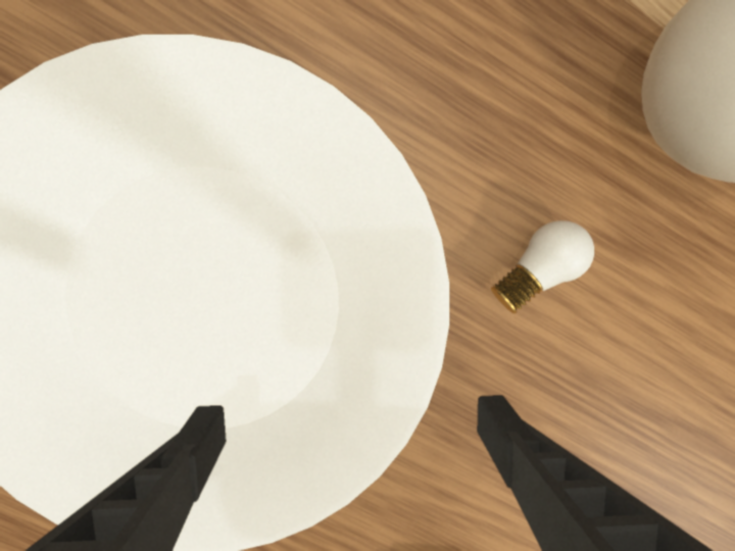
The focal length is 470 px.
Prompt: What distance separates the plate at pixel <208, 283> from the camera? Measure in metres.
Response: 0.178 metres

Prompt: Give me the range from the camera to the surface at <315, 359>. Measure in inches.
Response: 7.3 inches

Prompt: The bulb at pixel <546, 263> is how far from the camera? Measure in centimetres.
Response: 17.0 centimetres

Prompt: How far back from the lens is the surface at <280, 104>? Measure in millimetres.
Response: 158 millimetres

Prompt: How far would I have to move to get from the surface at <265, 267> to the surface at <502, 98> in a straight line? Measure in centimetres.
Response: 11.3 centimetres

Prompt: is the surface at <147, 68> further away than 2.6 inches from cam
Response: yes

